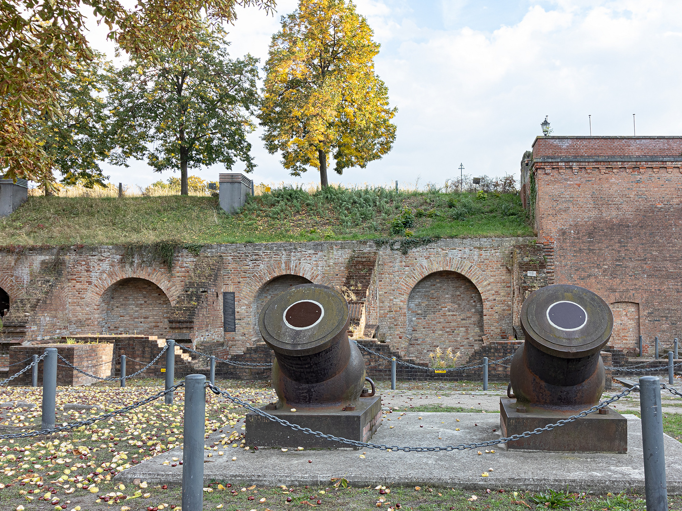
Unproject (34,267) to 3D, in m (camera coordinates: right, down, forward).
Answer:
(-10.51, 0.40, 17.49)

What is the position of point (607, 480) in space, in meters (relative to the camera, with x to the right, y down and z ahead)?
(2.24, 1.89, 4.29)

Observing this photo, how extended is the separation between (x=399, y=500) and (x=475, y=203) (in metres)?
17.0

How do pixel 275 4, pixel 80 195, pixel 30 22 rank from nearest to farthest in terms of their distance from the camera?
pixel 30 22 → pixel 275 4 → pixel 80 195

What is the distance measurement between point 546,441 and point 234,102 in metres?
21.4

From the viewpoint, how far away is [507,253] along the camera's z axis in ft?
53.0

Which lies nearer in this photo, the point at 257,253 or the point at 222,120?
the point at 257,253

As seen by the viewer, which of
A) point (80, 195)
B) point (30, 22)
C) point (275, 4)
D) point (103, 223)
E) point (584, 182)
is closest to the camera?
point (30, 22)

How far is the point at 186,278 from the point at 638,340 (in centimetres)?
1449

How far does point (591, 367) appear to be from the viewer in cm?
538

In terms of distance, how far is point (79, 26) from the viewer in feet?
26.3

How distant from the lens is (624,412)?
762 cm

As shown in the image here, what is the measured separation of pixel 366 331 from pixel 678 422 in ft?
29.2

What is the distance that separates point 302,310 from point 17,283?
1591 centimetres

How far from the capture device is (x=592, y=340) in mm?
5099

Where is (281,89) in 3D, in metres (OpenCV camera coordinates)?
(-2.58, -7.18, 22.01)

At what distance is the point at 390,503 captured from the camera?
400 cm

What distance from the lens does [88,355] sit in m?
12.0

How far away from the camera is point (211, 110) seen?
23.1 m

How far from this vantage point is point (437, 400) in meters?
9.27

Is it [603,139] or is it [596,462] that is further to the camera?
[603,139]

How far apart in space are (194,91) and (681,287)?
66.6 ft

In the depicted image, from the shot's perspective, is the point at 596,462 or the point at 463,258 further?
the point at 463,258
